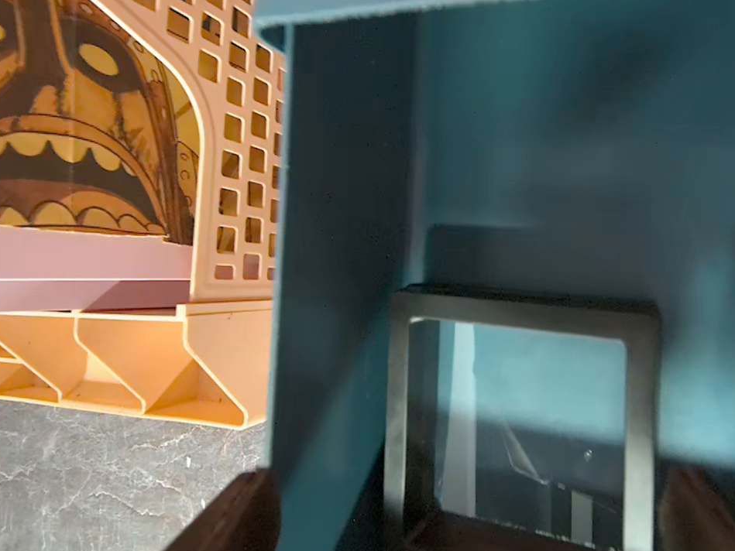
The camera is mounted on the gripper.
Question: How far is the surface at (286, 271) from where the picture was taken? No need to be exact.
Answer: approximately 12 centimeters

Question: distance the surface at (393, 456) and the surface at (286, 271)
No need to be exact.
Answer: approximately 6 centimeters

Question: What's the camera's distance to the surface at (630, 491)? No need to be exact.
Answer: approximately 12 centimeters

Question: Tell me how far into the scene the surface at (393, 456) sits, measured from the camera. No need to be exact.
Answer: approximately 15 centimeters

